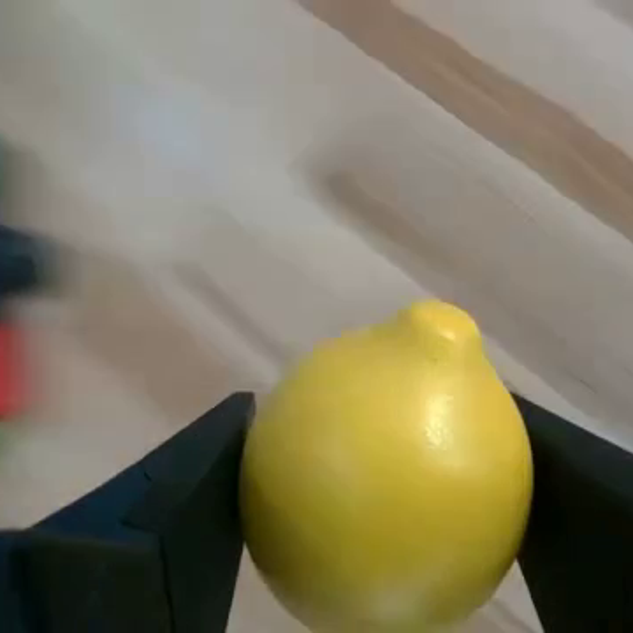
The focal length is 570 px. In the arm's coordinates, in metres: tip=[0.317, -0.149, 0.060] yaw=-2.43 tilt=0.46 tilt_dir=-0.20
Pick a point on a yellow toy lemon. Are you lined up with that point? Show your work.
Yellow toy lemon: pixel (385, 486)
Spot straight below the gripper: (379, 417)
Offset right in the image ≈ 0.007 m
Offset up in the image ≈ -0.002 m
Image right, in the arm's axes = (cos(yaw), sin(yaw)) = (cos(-2.43), sin(-2.43)) = (-0.757, -0.653)
Image up, in the arm's axes = (-sin(yaw), cos(yaw)) = (0.653, -0.757)
Move = offset right * image right + offset up * image up = 0.007 * (-0.757, -0.653) + (-0.002) * (0.653, -0.757) = (-0.007, -0.003) m
Goal = tip + move = (0.317, -0.149) + (-0.007, -0.003) = (0.310, -0.152) m
Distance to move = sqrt((-0.007)^2 + (-0.003)^2) = 0.008 m
Lined up (within 0.02 m)? 0.008 < 0.02, so yes
